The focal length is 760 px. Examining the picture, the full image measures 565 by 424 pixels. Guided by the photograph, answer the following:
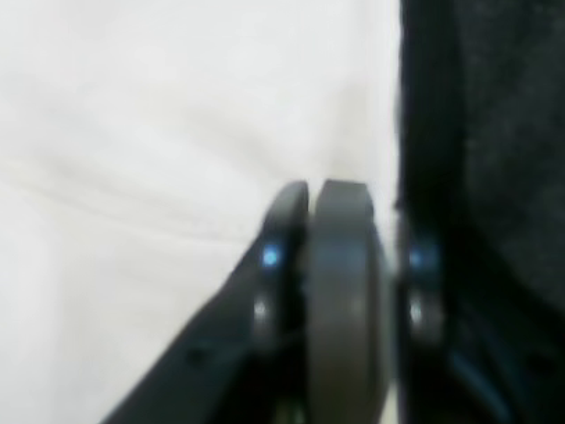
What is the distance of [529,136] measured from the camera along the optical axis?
0.109m

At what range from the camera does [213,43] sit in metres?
0.126

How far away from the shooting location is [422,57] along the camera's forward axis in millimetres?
114

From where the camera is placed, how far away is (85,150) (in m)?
0.137

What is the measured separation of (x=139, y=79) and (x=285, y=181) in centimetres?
3.1

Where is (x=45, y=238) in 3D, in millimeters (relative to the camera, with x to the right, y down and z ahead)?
(-42, 5, 142)

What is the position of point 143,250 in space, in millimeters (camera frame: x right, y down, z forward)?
(-23, 7, 133)

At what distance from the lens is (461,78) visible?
0.114m

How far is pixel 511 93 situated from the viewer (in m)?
0.111

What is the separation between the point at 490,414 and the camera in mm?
76

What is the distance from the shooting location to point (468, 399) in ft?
0.265

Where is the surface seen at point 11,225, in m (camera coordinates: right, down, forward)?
(-0.050, 0.003, 0.150)

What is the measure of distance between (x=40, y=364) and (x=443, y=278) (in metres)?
0.089

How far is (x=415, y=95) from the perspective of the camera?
4.45 inches
